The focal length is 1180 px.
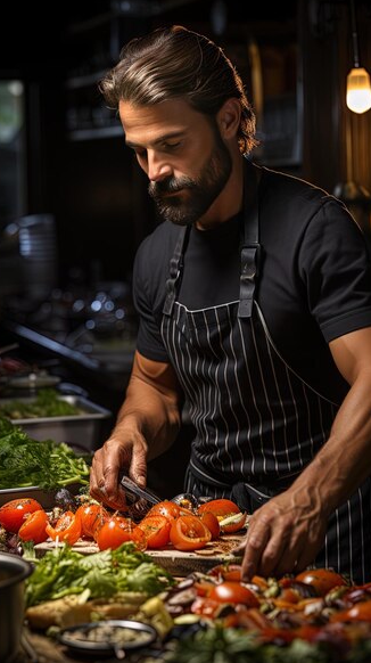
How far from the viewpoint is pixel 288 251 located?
3095 millimetres

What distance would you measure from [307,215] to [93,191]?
8.10 metres

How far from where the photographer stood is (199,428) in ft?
11.2

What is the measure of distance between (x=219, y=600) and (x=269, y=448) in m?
1.04

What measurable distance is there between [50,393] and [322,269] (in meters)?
2.19

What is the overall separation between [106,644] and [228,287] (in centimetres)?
144

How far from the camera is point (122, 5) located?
8.62m

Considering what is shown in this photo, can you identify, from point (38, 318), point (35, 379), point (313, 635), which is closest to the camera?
point (313, 635)

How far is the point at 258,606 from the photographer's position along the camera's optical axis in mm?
2236

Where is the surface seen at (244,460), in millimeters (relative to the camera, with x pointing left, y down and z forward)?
(-163, 358, 3286)

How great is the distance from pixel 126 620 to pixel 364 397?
32.1 inches

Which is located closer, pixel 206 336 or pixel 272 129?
pixel 206 336

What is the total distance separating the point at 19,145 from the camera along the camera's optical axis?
452 inches

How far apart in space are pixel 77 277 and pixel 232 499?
7.20 metres

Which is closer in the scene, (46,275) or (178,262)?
(178,262)

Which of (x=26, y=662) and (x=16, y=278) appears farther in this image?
(x=16, y=278)

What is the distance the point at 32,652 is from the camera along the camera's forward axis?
2.14 metres

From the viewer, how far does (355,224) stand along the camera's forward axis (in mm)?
3015

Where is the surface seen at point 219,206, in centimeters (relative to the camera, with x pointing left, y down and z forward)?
(-9, -35, 330)

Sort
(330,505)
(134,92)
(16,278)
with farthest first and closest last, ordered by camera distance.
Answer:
(16,278), (134,92), (330,505)

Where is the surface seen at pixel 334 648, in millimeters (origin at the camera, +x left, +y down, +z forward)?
(-236, 504, 1888)

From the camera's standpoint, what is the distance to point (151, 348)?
357 centimetres

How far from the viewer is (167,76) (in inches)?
121
